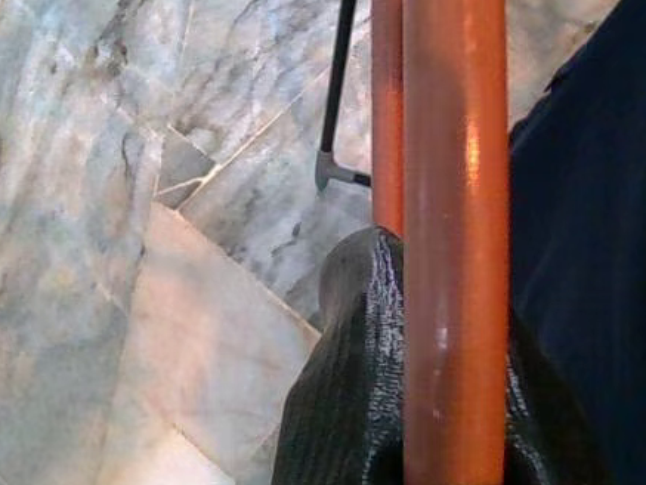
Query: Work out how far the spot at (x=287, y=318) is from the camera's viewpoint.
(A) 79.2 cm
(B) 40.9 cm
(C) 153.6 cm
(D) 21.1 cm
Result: A
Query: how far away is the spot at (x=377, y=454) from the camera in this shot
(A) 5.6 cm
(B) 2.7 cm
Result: A
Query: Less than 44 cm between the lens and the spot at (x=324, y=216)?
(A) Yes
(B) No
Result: B
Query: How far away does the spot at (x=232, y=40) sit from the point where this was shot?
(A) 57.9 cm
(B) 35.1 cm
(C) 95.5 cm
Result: C
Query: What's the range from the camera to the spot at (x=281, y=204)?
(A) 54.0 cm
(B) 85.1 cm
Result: B
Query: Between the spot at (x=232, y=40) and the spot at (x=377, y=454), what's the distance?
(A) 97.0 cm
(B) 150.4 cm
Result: A
